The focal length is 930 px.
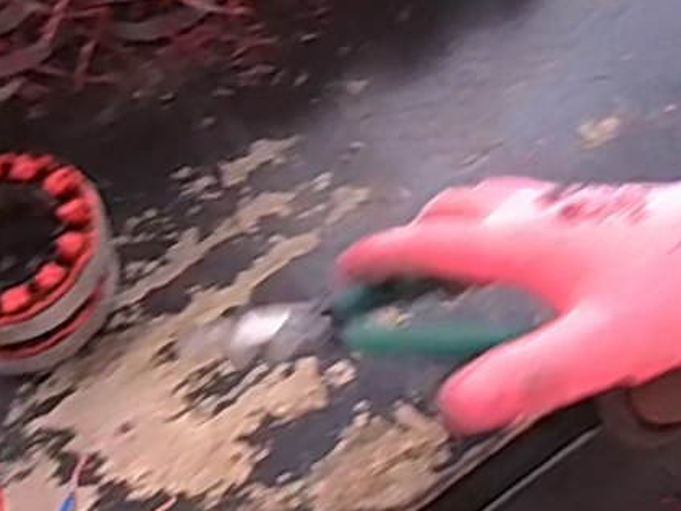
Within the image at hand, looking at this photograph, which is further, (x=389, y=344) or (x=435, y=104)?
(x=435, y=104)

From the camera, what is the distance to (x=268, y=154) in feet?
1.61

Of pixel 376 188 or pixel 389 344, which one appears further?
pixel 376 188

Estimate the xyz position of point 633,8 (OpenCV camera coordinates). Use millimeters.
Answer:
(161, -137, 517)

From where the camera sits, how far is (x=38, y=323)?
42.5cm

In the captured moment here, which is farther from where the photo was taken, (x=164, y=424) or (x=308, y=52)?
(x=308, y=52)

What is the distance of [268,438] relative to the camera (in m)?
0.42

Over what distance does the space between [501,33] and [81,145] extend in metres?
0.24

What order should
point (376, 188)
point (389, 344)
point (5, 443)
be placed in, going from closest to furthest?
1. point (389, 344)
2. point (5, 443)
3. point (376, 188)

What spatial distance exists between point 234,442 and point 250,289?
0.244ft

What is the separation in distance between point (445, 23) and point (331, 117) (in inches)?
3.49

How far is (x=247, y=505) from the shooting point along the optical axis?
0.41 meters

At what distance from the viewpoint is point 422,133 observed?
19.57 inches

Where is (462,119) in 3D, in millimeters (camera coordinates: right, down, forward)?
(65, -74, 500)

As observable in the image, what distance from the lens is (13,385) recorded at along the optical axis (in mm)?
441

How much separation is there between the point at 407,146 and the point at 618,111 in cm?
11.1

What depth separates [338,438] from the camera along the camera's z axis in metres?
0.42

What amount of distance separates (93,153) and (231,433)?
0.575 ft

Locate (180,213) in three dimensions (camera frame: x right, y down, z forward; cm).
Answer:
(-8.3, -2.3, 48.1)

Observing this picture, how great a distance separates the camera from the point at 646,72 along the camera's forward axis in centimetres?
49.9

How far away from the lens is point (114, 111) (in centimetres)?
50.9

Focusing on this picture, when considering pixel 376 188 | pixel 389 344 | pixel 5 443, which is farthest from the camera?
pixel 376 188

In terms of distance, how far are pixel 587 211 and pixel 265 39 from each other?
26.6cm
